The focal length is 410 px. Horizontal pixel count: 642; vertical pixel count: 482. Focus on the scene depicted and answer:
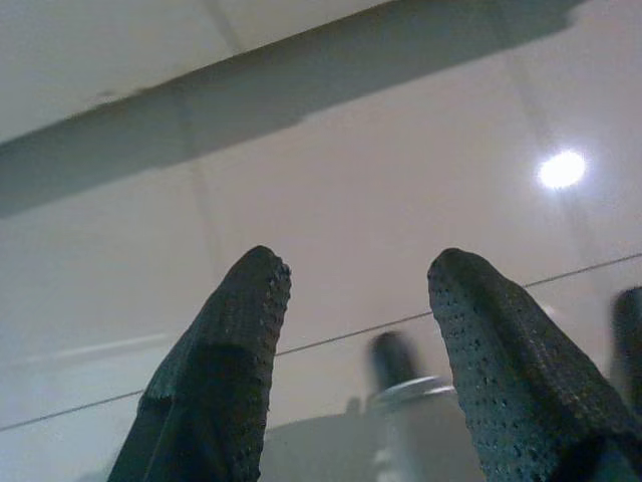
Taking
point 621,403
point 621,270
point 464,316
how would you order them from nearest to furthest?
point 621,403 → point 464,316 → point 621,270

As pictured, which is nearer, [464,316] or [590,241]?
[464,316]

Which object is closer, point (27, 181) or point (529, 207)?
point (529, 207)

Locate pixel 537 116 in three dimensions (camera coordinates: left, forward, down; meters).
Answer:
(-0.347, 0.653, -0.204)

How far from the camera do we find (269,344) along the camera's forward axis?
3.17 inches

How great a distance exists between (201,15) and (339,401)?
598mm

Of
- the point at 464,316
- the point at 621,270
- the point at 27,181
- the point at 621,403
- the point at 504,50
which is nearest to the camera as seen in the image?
the point at 621,403

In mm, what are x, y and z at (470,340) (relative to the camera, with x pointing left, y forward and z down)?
(-29, 80, 19)

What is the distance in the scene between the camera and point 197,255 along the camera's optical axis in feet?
2.367

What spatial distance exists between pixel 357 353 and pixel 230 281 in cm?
57.3

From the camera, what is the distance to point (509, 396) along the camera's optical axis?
66 mm

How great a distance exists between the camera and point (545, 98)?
2.148 ft

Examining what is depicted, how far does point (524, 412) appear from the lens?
0.062 metres

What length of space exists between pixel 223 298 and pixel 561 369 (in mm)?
58

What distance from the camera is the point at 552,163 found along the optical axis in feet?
2.085

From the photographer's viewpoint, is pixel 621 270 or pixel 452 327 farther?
pixel 621 270

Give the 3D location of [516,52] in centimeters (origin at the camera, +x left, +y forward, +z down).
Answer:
(-32.4, 67.5, -32.0)

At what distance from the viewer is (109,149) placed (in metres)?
0.831

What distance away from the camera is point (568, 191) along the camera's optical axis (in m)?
0.626

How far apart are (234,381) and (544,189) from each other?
0.680 metres

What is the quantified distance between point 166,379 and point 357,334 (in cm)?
58.7

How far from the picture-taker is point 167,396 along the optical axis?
0.062 meters
